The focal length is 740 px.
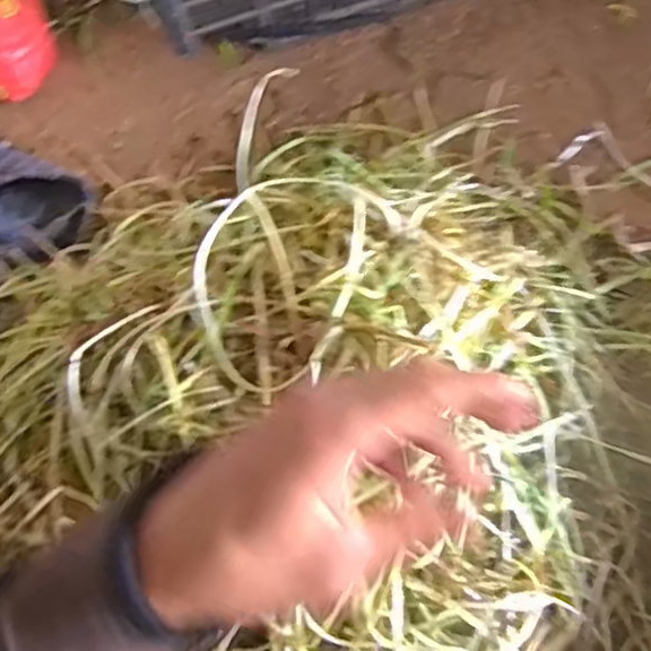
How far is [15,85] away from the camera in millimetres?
1124

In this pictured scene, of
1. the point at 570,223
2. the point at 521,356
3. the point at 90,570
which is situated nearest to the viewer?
the point at 90,570

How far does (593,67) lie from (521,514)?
744 mm

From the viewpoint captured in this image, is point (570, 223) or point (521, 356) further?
point (570, 223)

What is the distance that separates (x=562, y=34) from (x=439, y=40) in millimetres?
200

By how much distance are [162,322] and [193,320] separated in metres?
0.035

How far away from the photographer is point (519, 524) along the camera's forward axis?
65.6 cm

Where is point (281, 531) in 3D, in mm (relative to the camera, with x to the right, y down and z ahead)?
(-13, 65, 255)

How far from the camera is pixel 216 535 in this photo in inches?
10.11

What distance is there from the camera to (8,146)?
3.581 ft

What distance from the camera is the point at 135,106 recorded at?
109.9 cm

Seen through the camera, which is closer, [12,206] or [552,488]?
[552,488]

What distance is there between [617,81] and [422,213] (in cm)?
53.2

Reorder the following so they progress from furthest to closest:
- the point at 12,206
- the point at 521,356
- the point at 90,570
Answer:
the point at 12,206 > the point at 521,356 > the point at 90,570

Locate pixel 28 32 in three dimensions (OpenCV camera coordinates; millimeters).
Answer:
(-430, -430, 1085)

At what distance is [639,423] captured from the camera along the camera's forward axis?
0.756m

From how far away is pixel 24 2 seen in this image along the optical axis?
104.9 centimetres

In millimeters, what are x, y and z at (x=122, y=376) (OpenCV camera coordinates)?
(-179, 42, 702)

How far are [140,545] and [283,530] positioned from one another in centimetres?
5.2

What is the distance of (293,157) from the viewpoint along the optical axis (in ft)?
3.315

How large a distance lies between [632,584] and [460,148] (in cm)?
58.0

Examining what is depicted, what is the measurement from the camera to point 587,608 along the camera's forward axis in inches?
26.93
